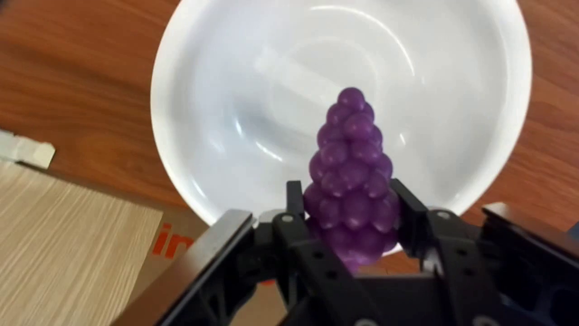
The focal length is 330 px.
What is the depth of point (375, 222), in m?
0.137
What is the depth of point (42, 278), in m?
0.247
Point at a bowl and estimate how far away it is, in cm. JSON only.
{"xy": [260, 58], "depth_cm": 23.2}
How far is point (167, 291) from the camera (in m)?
0.089
